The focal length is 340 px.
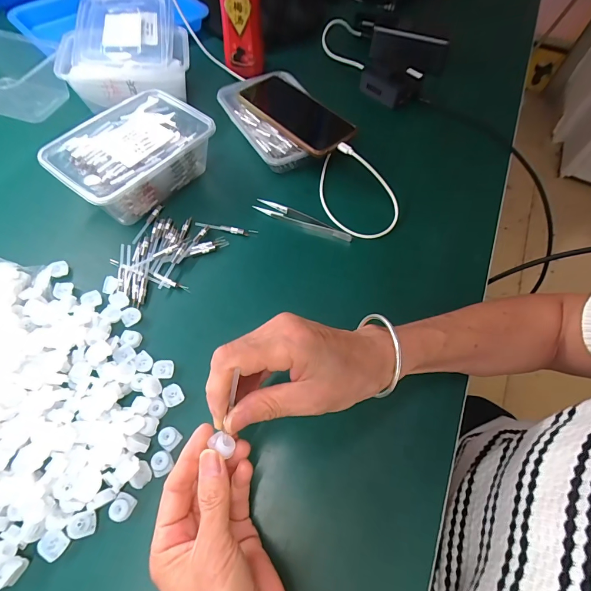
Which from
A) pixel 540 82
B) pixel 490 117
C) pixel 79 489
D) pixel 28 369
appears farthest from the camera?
pixel 540 82

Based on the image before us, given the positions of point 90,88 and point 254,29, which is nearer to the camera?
point 90,88

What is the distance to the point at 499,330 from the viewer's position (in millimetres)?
286

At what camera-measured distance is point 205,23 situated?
64.4 cm

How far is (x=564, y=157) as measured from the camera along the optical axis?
6.103 ft

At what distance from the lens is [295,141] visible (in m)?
0.436

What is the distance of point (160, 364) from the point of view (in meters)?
0.320

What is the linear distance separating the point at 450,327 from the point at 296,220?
0.215 metres

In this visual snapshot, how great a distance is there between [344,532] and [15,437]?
0.895 feet

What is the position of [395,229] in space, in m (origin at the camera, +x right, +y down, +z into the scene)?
(0.121, -0.080, 0.415)

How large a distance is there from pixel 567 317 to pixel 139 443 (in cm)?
38.5

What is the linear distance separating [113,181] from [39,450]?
26.3 cm

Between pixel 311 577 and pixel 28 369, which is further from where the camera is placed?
pixel 28 369

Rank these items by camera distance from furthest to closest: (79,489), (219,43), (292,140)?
(219,43)
(292,140)
(79,489)

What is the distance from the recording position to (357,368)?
0.727 feet

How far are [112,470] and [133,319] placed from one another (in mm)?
136

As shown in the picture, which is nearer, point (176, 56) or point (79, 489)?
point (79, 489)

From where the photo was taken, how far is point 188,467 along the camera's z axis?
0.758 feet

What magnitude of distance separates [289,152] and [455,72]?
0.814m

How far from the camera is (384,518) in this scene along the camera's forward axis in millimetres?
280

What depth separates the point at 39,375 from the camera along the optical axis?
0.976ft

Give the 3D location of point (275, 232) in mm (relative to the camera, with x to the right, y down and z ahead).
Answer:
(-24, -76, 412)

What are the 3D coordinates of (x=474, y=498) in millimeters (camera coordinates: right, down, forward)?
(155, 176, 295)
